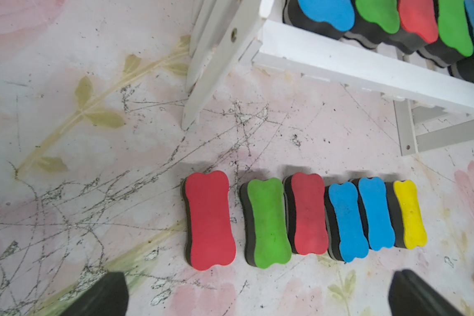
Does the red-topped bone-shaped whiteboard eraser at (210,238) appear on the left or right relative to the tool tip? Left
Report the depth value at the red-topped bone-shaped whiteboard eraser at (210,238). Roughly is fine. About 9 inches
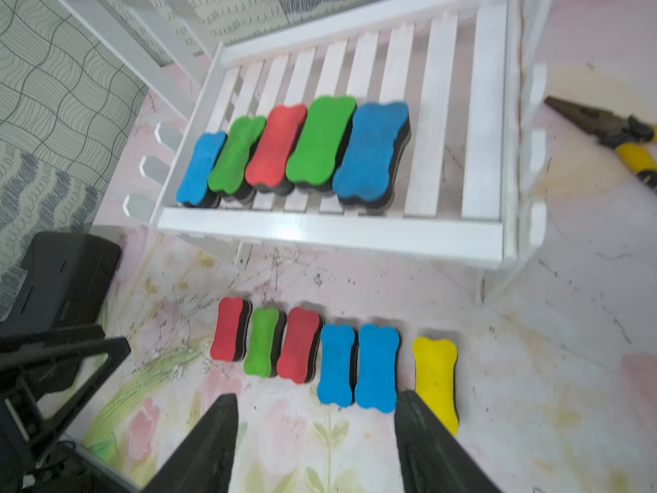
Does the red eraser at (299,352) appear on the left or right relative to the tool tip? Left
Report the depth value at the yellow-topped eraser at (436,353). Roughly is fine. About 10 inches
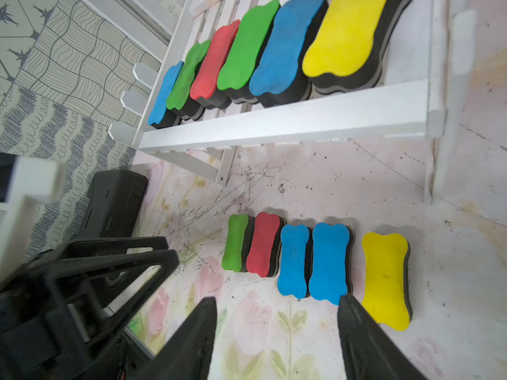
Does the red eraser at (205,83) appear on the left or right relative to the tool tip? Left
Report the depth value at the red eraser at (205,83). Roughly is fine. About 7 inches
